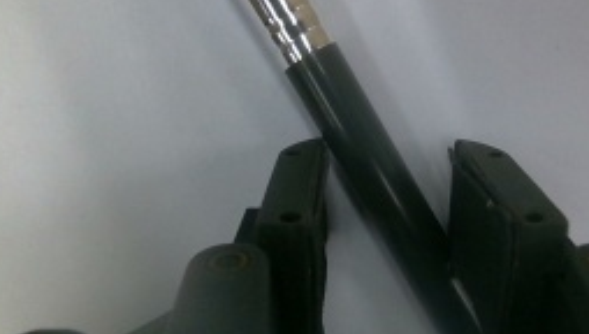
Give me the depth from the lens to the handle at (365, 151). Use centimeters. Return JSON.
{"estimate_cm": 8.7}

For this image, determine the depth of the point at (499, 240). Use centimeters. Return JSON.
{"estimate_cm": 7.1}

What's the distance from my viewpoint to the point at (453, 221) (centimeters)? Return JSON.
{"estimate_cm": 8.8}

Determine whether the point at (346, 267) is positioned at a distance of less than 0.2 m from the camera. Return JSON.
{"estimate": true}

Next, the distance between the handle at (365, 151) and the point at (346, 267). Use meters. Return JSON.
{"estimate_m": 0.036}

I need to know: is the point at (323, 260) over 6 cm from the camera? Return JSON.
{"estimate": true}

